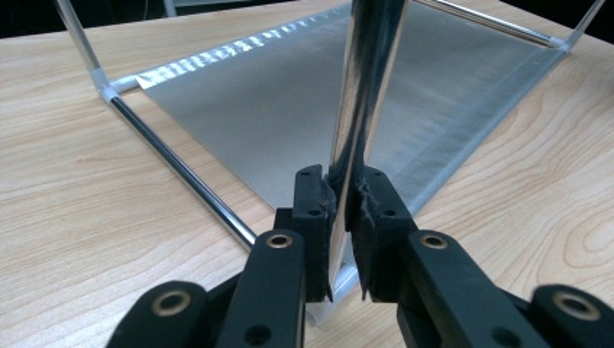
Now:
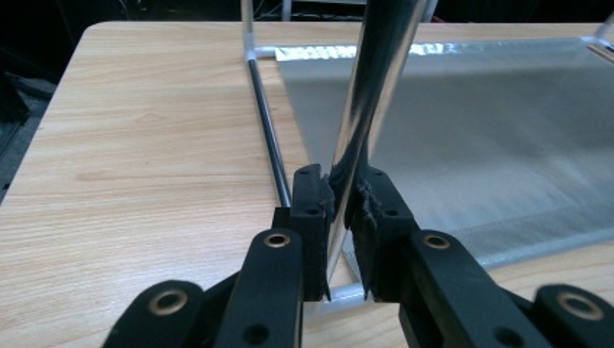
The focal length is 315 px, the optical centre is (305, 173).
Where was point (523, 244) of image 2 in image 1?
hidden
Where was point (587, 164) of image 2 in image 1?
[406, 101]
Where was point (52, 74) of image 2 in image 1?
out of view
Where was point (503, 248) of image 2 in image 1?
hidden
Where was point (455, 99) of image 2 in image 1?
[293, 67]
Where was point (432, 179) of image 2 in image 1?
[262, 142]
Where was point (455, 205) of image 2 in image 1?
[282, 160]
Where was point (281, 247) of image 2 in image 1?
on the gripper
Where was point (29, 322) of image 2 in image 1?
out of view
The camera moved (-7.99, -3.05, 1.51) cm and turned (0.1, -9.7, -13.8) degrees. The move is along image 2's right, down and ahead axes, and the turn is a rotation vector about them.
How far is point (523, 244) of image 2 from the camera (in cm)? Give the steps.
In image 1: hidden, so can't triangulate
Estimated depth ≈ 20.2 cm
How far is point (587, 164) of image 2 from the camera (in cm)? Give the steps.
In image 1: (406, 101)
Lens distortion: small
With the camera's turn undone = (406, 101) rotated by (-0.1, 9.7, 13.8) degrees = (484, 131)
Disparity in x = 484 − 587 = -103 px
Pixels from centre = 484 − 305 = 179 px
Depth = (focal length × move right − pixels from centre × move ahead) / disparity = (315 × (-7.99) − 179 × 1.51) / (-103) = (-2516.85 − 270.29) / (-103) = -2787.14 / (-103) = 27.1 cm
